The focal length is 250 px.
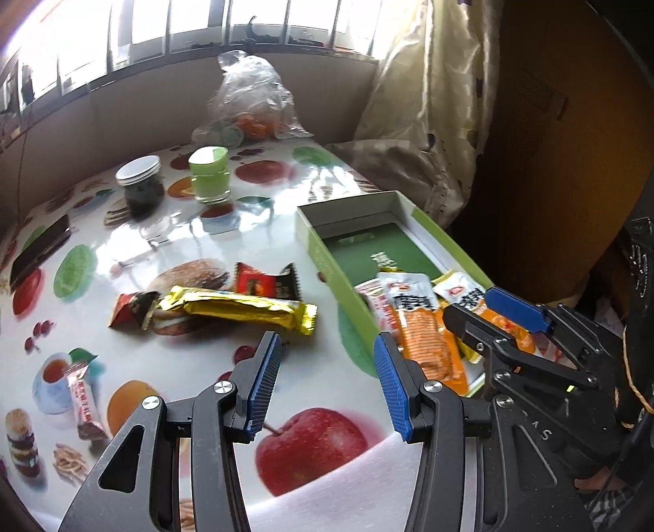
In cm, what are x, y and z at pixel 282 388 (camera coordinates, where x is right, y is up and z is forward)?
(-3.2, -8.6, 17.6)

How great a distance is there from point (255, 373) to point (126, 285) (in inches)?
8.77

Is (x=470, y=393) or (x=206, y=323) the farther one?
(x=206, y=323)

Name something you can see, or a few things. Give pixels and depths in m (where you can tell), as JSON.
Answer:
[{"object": "small pink packet", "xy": [84, 405]}, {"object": "curtain", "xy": [425, 102], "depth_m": 0.475}, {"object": "green jar", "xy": [209, 174], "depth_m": 0.276}, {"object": "dark jar", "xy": [141, 186], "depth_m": 0.261}, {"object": "black phone", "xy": [39, 249]}, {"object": "open green box", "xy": [323, 249], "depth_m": 0.226}]

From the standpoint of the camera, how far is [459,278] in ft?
0.782

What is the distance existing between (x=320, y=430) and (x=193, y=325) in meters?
0.136

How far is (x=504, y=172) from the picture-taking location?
645mm

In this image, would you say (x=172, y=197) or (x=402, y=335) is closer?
(x=402, y=335)

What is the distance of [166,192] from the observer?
0.314m

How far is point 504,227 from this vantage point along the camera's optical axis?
722mm

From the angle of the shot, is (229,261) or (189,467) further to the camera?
(229,261)

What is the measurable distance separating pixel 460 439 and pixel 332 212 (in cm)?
26.7

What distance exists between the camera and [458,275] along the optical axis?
243 millimetres

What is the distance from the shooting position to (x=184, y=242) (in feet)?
0.833

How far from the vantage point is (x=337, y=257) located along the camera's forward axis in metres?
0.266

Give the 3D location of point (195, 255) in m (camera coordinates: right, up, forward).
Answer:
(-0.139, 0.020, 0.244)

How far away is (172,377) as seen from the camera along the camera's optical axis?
6.39 inches

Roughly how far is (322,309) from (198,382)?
12.5cm
